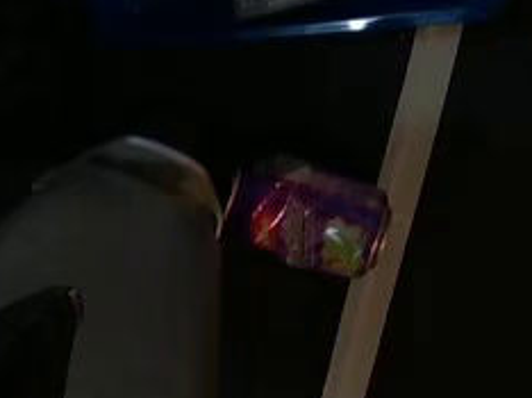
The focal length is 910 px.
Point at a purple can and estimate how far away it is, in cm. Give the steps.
Location: (317, 217)
Opposite edges: (233, 192), (382, 242)
Apparent size = √((382 − 233)² + (242 − 192)²) = 157 px
True size ≈ 10.3 cm
Depth = focal length × true size ÷ apparent size = 910 × 10.3 ÷ 157 = 59.7 cm
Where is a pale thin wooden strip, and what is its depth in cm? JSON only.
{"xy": [433, 57], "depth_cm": 62.9}
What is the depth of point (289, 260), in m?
0.599
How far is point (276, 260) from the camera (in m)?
0.646
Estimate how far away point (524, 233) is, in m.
0.643
